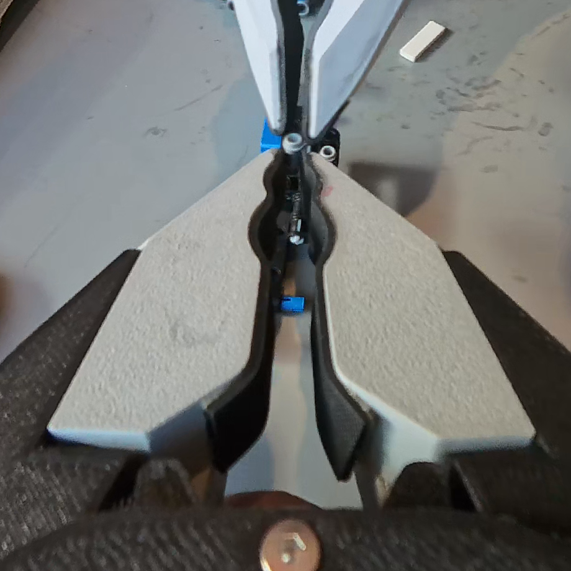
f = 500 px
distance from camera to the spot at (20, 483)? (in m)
0.065 m
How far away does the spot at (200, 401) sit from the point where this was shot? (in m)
0.072 m
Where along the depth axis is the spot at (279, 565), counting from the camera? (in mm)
58 mm
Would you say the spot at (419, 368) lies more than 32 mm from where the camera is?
Yes
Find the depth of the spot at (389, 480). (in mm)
78 mm
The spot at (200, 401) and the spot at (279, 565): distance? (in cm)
2.2 cm
